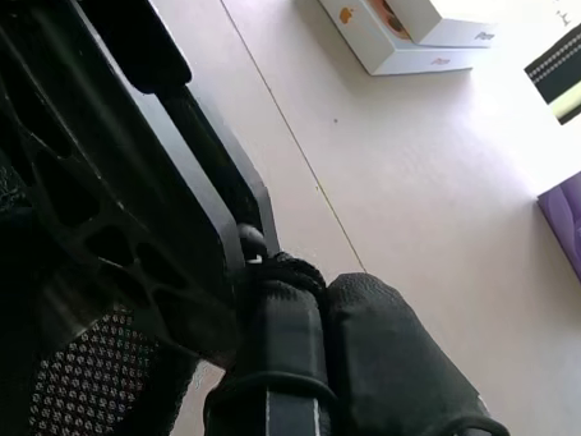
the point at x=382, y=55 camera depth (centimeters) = 36
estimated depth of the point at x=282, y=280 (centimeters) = 8
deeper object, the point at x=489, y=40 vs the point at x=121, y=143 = point at x=489, y=40
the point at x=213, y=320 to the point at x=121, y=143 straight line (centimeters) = 3
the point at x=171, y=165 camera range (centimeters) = 8
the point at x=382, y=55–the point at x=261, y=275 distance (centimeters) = 31
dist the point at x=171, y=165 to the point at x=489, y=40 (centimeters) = 43
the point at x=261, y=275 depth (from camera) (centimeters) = 9
